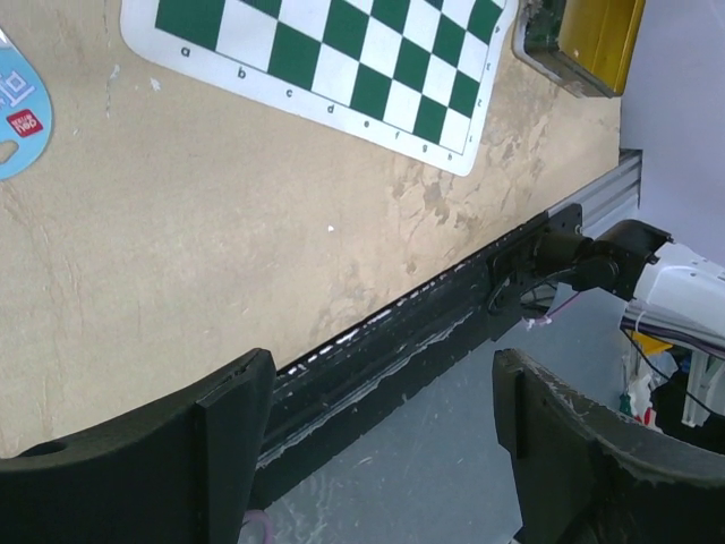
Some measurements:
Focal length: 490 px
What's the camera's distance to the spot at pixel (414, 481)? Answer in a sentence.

From the lens, the spot at pixel (414, 481) is about 56.3cm away.

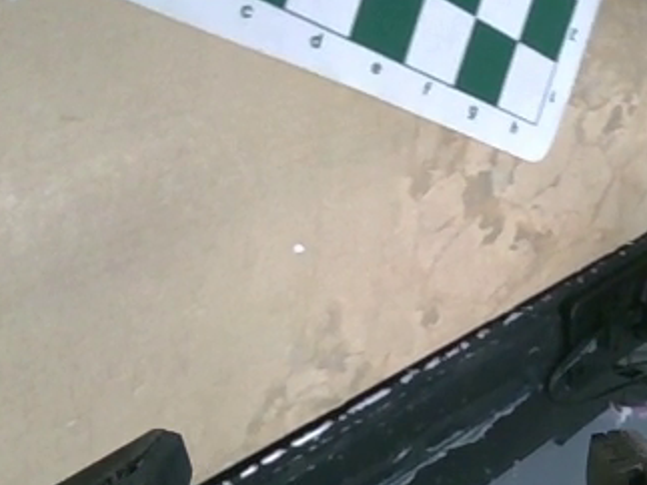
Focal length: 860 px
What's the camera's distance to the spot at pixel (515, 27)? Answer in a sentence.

From the lens, the spot at pixel (515, 27) is about 46.6cm away.

